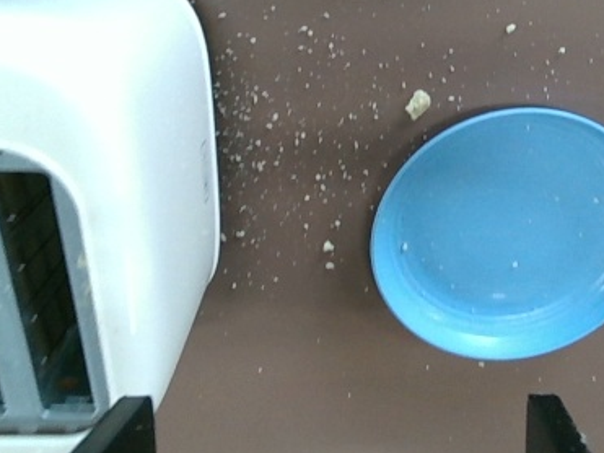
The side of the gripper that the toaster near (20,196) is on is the left.
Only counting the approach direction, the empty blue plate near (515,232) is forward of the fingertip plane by 28.6 centimeters.
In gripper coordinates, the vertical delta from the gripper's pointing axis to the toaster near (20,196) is 4.1 centimeters up.
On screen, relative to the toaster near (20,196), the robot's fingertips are lower.
